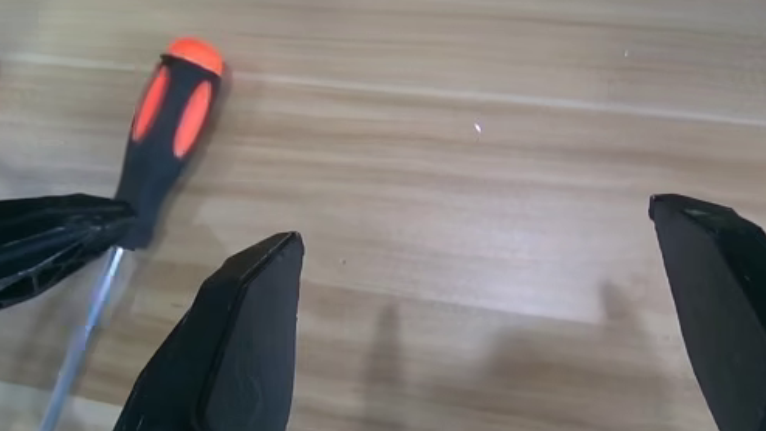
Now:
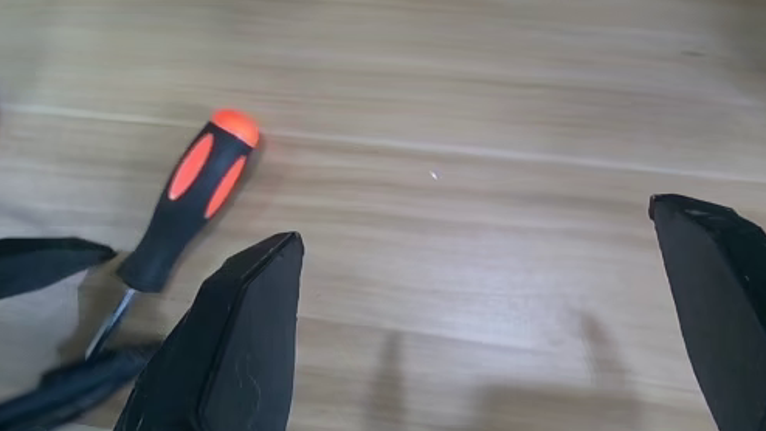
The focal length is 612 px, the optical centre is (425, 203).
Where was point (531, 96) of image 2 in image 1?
[586, 37]
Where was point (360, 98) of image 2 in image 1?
[390, 41]
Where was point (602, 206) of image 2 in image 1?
[669, 164]
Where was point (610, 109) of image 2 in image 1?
[678, 51]
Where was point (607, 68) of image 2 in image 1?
[675, 4]
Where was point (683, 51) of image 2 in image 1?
out of view
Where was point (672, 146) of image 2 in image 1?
[752, 94]
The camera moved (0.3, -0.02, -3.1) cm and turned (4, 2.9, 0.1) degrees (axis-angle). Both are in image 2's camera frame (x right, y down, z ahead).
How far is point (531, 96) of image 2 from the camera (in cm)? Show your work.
Match in image 1: (586, 37)
Lens distortion: small
Without the rotation = (586, 37) rotated by (-4, -2.9, -0.1) degrees = (551, 84)
Shift in x = 551 - 531 = 20 px
Pixels from centre = 551 - 425 = 126 px
Depth = (focal length * move right - pixels from centre * move ahead) / shift = (612 * 0.3 - 126 * (-3.1)) / 20 = (183.6 - (-390.6)) / 20 = 574.2 / 20 = 28.7 cm
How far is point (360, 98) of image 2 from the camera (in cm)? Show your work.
Match in image 1: (390, 41)
Lens distortion: small
Without the rotation = (390, 41) rotated by (-4, -2.9, -0.1) degrees = (359, 85)
Shift in y = 85 - 98 = -13 px
Pixels from centre = 85 - 203 = -118 px
Depth = (focal length * move down - pixels from centre * move ahead) / shift = (612 * (-0.02) - (-118) * (-3.1)) / (-13) = (-12.24 - 365.8) / (-13) = -378.04 / (-13) = 29.1 cm
